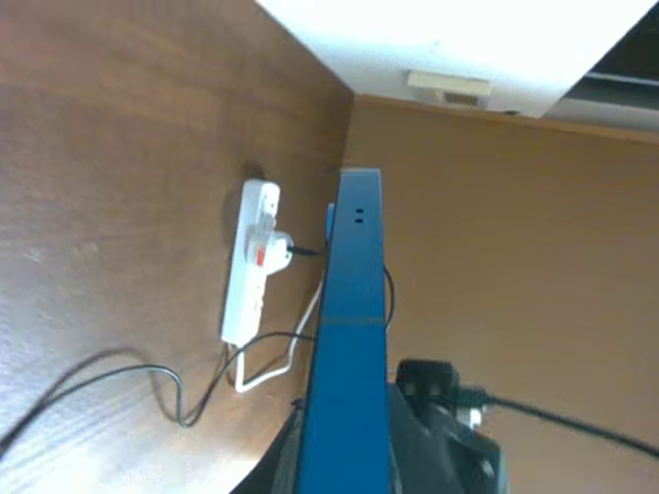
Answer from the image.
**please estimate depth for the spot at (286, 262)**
It's about 0.564 m away.

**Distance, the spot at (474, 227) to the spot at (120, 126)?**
It comes to 0.662 m.

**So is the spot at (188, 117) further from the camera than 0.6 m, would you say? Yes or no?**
no

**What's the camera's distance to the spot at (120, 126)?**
Around 0.344 m.

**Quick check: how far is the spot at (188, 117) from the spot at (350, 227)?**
My estimate is 0.351 m.

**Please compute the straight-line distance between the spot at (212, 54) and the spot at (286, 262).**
About 0.250 m.

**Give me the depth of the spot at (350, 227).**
Approximately 0.114 m.

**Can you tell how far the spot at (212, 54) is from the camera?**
About 0.429 m from the camera.

